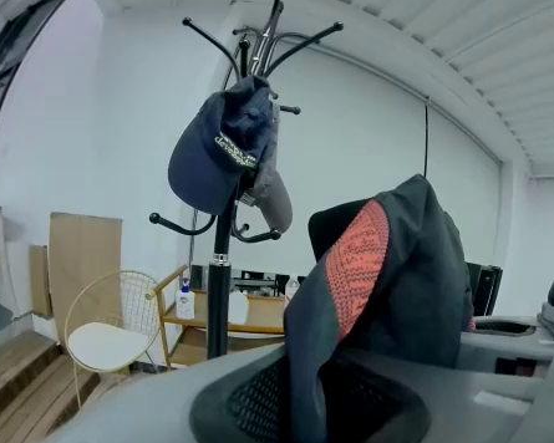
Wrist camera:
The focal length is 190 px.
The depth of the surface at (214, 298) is 38.0 cm.
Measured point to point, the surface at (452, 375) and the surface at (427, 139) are 210.2 cm apart.
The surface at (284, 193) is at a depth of 39.5 cm.
